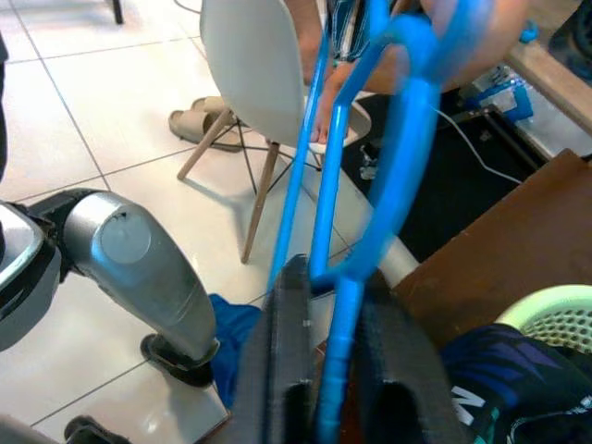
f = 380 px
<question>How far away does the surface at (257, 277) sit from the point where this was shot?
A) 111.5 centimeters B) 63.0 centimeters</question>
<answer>A</answer>
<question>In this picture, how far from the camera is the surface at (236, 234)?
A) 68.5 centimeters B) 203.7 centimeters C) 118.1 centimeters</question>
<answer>C</answer>
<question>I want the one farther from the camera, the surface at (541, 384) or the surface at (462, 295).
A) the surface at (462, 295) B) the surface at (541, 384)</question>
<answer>A</answer>
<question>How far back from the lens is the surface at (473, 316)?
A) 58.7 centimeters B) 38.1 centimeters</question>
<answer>B</answer>
